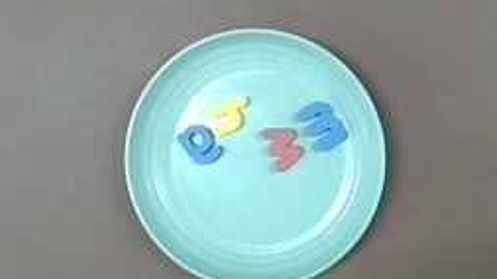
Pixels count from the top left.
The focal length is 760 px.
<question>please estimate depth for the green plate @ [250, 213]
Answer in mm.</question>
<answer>That's 602 mm.</answer>
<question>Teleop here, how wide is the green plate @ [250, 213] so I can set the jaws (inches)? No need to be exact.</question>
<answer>I'd estimate 8 in.</answer>
